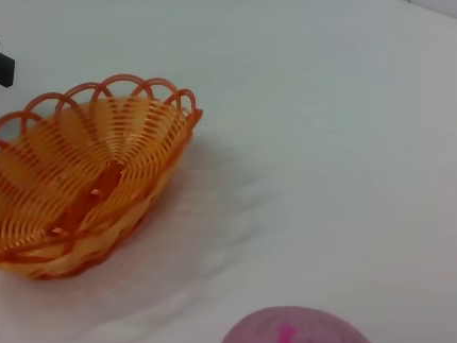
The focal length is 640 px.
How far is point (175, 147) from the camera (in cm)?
37.1
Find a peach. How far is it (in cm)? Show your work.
Pixel: (299, 337)
Endpoints: (229, 331), (359, 331)
Apparent span = 359 − 229 = 130 px
Physical span ≈ 4.8 cm
Depth = focal length × physical span / apparent span = 640 × 4.8 / 130 = 23.6 cm
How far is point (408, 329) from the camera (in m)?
0.276
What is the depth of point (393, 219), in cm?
34.0
